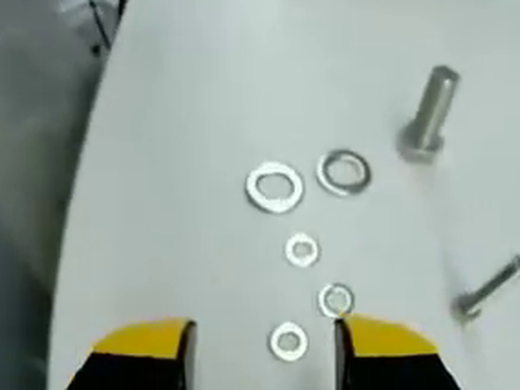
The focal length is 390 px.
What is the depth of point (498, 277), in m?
0.14
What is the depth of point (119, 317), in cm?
17.8
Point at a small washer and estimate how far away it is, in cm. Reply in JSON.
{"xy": [270, 169], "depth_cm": 24.0}
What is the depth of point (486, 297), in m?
0.15
